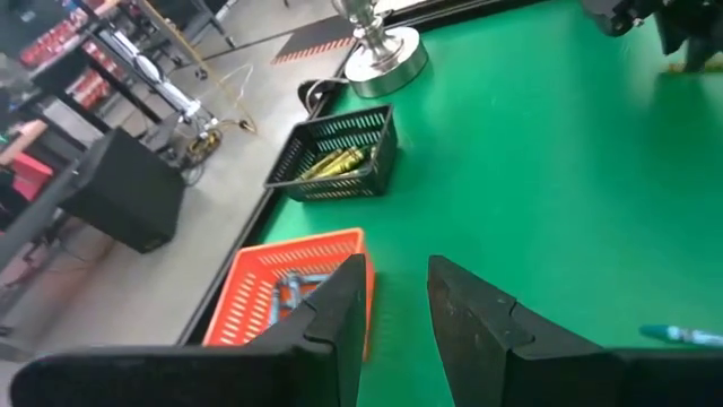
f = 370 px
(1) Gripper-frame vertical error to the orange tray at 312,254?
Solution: Go 11.4 cm down.
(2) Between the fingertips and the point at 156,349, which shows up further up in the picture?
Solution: In the picture, the fingertips appear further up.
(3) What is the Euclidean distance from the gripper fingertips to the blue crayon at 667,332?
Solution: Estimated at 22.1 cm.
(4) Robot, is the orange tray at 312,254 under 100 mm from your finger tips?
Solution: no
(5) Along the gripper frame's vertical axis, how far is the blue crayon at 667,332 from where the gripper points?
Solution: It's 9.6 cm down in the gripper's frame.
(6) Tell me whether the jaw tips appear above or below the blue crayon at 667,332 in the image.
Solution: The jaw tips appear above the blue crayon at 667,332 in the image.
